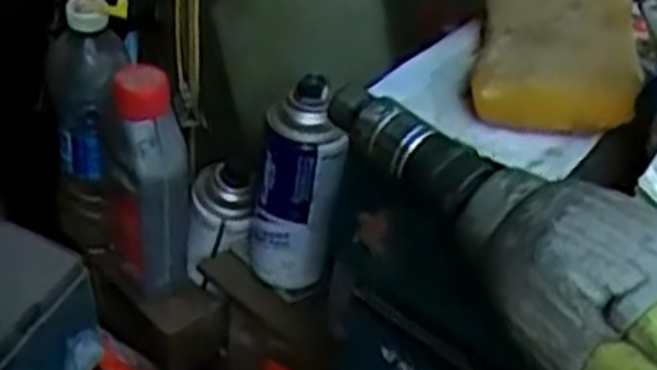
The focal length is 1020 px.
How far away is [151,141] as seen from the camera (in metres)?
0.73

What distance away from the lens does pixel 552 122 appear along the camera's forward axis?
386 millimetres

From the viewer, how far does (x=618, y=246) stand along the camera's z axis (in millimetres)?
276

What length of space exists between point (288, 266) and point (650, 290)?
1.673 feet

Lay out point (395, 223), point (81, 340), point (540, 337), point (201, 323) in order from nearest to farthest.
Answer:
1. point (540, 337)
2. point (395, 223)
3. point (81, 340)
4. point (201, 323)

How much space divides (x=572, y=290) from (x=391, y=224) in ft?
0.56

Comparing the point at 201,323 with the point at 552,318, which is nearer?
the point at 552,318

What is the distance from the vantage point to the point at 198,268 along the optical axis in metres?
0.79

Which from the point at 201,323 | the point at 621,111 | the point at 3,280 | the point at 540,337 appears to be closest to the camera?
the point at 540,337

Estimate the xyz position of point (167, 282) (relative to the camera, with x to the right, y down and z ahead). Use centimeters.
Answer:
(-12.7, 7.8, 80.1)

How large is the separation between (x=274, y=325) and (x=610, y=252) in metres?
0.55

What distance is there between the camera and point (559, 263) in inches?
11.04

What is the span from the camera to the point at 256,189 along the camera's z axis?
0.77 meters

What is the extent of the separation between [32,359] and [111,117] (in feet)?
0.75

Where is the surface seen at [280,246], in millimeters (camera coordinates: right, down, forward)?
(-36, 45, 751)

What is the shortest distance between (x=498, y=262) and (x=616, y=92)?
114 millimetres

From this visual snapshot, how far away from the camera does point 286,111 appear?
722mm

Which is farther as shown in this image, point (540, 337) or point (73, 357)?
point (73, 357)

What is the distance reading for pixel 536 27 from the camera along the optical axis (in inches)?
15.86

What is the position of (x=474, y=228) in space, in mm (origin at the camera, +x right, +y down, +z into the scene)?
(43, 13, 309)

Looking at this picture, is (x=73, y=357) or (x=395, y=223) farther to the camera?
(x=73, y=357)

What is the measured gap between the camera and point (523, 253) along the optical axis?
0.29 meters

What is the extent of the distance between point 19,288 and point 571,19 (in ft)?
1.07
